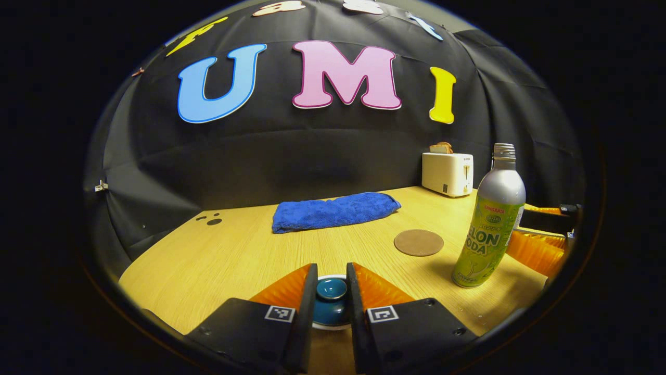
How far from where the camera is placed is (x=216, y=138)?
407 millimetres

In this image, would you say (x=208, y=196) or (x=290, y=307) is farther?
(x=208, y=196)

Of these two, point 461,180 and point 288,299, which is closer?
point 288,299

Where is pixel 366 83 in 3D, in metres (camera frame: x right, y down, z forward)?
(0.116, -0.411, 0.446)

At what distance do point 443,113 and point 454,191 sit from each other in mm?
400

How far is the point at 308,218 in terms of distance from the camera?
394 millimetres

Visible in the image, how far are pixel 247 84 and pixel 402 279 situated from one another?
64.5 centimetres

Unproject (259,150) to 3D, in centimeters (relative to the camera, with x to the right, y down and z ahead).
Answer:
(-22.6, -13.9, 46.6)

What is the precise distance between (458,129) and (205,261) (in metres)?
1.042

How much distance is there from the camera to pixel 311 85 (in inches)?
16.31

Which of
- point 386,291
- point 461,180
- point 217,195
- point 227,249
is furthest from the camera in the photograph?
point 217,195

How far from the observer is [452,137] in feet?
1.919

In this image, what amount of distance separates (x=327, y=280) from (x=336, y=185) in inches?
18.41

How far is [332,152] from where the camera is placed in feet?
1.724

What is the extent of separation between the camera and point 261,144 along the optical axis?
1.510 ft

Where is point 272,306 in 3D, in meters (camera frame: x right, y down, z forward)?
(-0.033, 0.073, 0.064)

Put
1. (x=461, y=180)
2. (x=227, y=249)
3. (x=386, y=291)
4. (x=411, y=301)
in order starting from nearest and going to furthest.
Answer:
(x=411, y=301) < (x=386, y=291) < (x=227, y=249) < (x=461, y=180)

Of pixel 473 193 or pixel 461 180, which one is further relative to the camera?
pixel 473 193

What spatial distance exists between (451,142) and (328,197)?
0.637 m

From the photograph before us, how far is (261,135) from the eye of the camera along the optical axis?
0.448 metres

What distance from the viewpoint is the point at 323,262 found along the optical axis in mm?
251

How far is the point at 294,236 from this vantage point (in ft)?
1.147

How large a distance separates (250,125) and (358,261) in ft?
1.624
